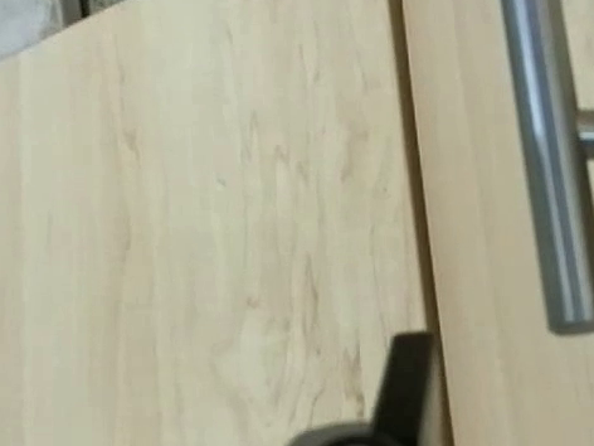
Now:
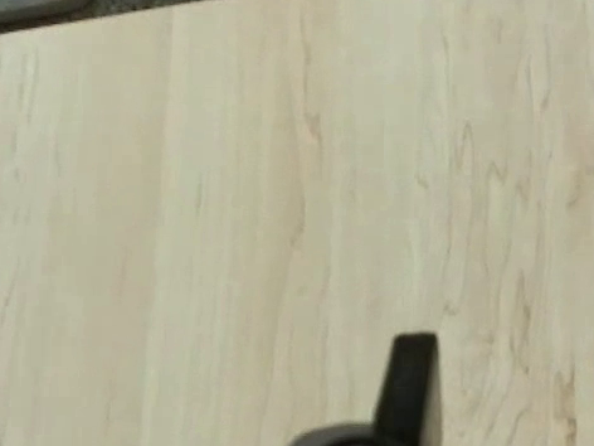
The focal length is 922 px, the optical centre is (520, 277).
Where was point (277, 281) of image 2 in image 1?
[114, 299]
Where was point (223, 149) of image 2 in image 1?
[65, 180]
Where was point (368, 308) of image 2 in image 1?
[186, 312]
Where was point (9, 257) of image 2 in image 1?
out of view
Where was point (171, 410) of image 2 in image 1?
[45, 435]
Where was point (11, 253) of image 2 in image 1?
out of view
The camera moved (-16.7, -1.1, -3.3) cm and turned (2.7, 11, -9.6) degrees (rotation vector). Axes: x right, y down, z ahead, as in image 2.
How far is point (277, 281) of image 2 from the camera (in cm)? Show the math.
Match in image 1: (114, 299)
Lens distortion: small
With the camera's turn undone = (114, 299) rotated by (-2.7, -11, 9.6) degrees = (-121, 256)
Parallax in x = -121 - 277 = -398 px
Pixels from centre = -121 - 520 = -641 px
Depth = (focal length · move right - pixels from centre · move ahead) / parallax = (922 · (-16.7) - (-641) · (-3.3)) / (-398) = (-15397.4 - 2115.3) / (-398) = -17512.7 / (-398) = 44.0 cm
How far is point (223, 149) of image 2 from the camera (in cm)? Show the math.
Match in image 1: (65, 180)
Lens distortion: small
With the camera's turn undone = (65, 180) rotated by (-2.7, -11, 9.6) degrees = (-154, 115)
Parallax in x = -154 - 223 = -377 px
Pixels from centre = -154 - 520 = -674 px
Depth = (focal length · move right - pixels from centre · move ahead) / parallax = (922 · (-16.7) - (-674) · (-3.3)) / (-377) = (-15397.4 - 2224.2) / (-377) = -17621.6 / (-377) = 46.7 cm
